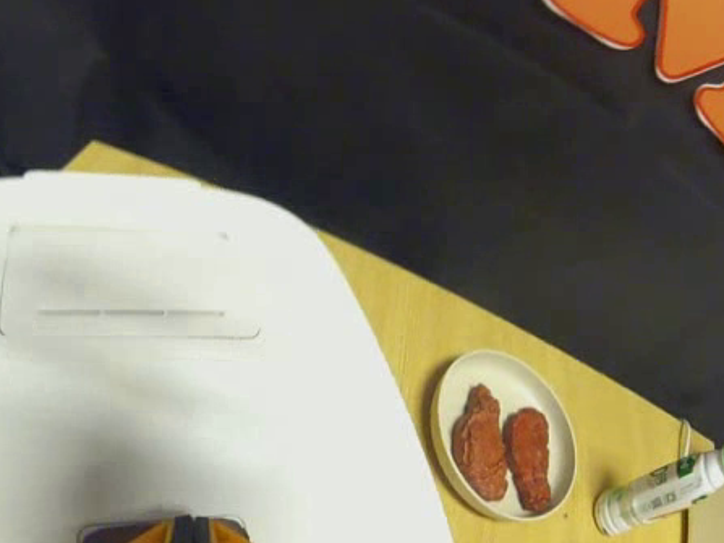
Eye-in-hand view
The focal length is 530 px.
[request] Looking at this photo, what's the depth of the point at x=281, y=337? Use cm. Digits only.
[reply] 23.2
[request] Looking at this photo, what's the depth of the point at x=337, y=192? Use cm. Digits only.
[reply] 64.8
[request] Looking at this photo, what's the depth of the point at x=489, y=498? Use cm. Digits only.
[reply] 42.4
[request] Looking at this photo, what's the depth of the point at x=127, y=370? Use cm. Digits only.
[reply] 18.6
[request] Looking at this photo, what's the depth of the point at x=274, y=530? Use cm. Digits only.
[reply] 16.2
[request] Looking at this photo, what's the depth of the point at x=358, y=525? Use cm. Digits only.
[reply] 17.8
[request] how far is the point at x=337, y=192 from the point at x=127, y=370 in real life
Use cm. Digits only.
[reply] 49.2
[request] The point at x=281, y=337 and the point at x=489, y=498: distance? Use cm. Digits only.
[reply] 31.7
